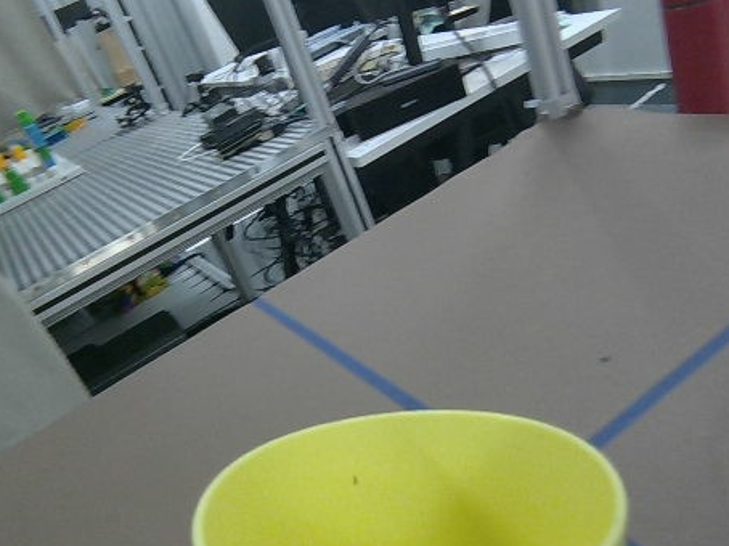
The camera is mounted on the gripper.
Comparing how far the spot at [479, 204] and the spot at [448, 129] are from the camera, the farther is the spot at [448, 129].
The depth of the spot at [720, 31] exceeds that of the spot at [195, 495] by 27.9 centimeters.
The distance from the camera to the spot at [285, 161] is 126.0 centimeters.
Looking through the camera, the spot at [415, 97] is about 142.1 centimeters away.
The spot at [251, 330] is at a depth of 65.3 centimeters.
